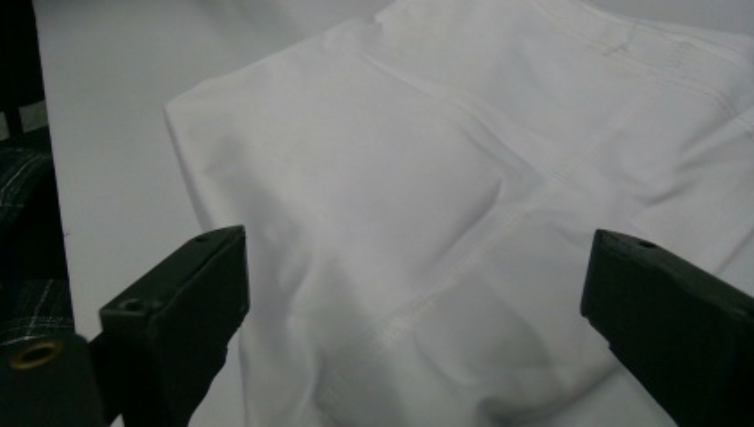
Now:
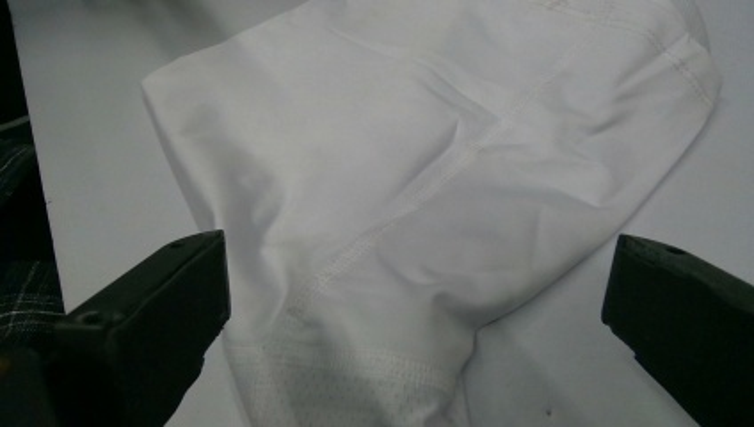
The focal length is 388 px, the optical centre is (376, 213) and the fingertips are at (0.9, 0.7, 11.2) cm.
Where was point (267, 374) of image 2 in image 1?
out of view
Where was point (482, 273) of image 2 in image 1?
[530, 370]
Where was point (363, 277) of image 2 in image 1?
[400, 370]
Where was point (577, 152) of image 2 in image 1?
[631, 225]
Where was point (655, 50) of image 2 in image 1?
[726, 115]
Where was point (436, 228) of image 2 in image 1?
[478, 308]
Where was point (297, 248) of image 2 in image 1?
[327, 322]
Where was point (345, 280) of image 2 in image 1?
[380, 371]
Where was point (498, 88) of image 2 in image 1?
[546, 143]
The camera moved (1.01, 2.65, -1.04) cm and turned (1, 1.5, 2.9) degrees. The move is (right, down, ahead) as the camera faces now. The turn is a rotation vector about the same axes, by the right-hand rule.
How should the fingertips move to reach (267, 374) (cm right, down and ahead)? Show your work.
Same point in image 1: out of view, so can't triangulate
Estimated depth ≈ 11.9 cm
Right of the camera = (x - centre x) * depth / focal length = (267 - 376) * 11.9 / 388 = -3.3 cm
Down from the camera = (y - centre y) * depth / focal length = (374 - 213) * 11.9 / 388 = 4.9 cm
From the fingertips = (right, down, depth) - fingertips = (-3.3, 4.9, 11.9) - (0.9, 0.7, 11.2) = (-4.2, 4.2, 0.7) cm
Would closing now pinch that exact spot? no
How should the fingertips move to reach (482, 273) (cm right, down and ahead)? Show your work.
Same point in image 1: (530, 370)
Lens distortion: small
Without the rotation = (530, 370) rotated by (-1, -1.5, -2.9) degrees = (527, 369)
Parallax in y = 369 - 273 = 96 px
Pixels from centre = 369 - 213 = 156 px
Depth = (focal length * move down - pixels from centre * move ahead) / parallax = (388 * 2.65 - 156 * (-1.04)) / 96 = (1028.2 - (-162.24)) / 96 = 1190.44 / 96 = 12.4 cm
Right of the camera = (x - centre x) * depth / focal length = (482 - 376) * 12.4 / 388 = 3.4 cm
Down from the camera = (y - centre y) * depth / focal length = (273 - 213) * 12.4 / 388 = 1.9 cm
From the fingertips = (right, down, depth) - fingertips = (3.4, 1.9, 12.4) - (0.9, 0.7, 11.2) = (2.5, 1.2, 1.2) cm
Would closing now pinch that exact spot? maybe
